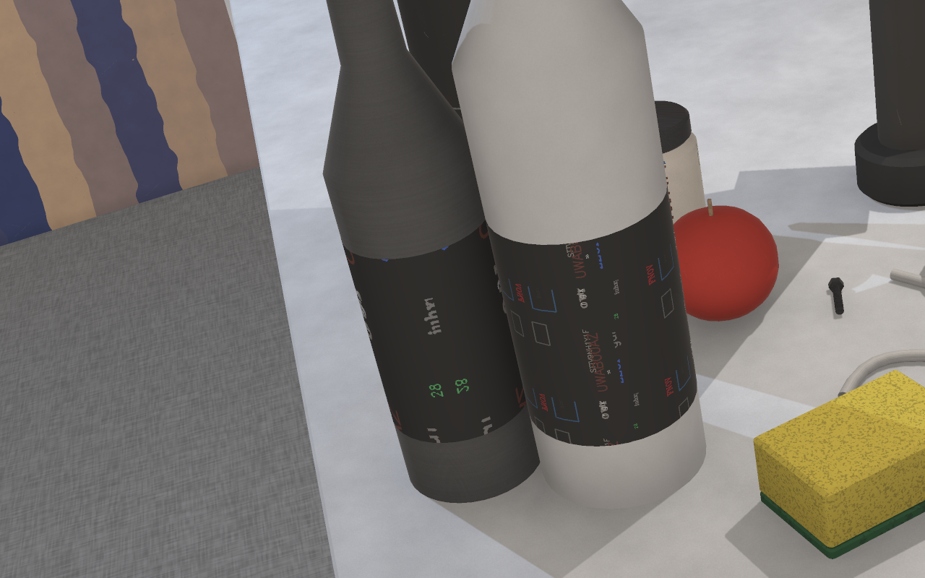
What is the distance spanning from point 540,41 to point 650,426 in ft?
0.670

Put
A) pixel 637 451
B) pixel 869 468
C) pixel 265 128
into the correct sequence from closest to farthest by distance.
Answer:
pixel 869 468, pixel 637 451, pixel 265 128

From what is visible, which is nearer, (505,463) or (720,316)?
(505,463)

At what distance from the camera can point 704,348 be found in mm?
810

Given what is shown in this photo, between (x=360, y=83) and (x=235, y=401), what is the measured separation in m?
2.050

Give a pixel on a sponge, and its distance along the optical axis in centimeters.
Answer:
(848,464), 63.3 centimeters

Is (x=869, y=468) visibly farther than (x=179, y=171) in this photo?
No

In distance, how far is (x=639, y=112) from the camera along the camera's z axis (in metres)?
0.613

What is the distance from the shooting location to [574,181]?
0.611m

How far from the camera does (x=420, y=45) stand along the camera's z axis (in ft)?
2.648

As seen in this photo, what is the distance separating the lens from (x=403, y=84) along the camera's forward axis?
63.9cm

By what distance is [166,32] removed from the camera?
3.381 m

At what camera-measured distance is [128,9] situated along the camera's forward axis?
10.935ft

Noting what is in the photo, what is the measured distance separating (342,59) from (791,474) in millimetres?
283

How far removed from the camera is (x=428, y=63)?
0.810 metres

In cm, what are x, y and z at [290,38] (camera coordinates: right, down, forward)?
(-18.3, -26.6, 147.1)

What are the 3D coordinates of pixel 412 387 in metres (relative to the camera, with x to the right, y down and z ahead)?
(-0.025, 0.050, 0.700)

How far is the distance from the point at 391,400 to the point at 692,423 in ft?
0.509
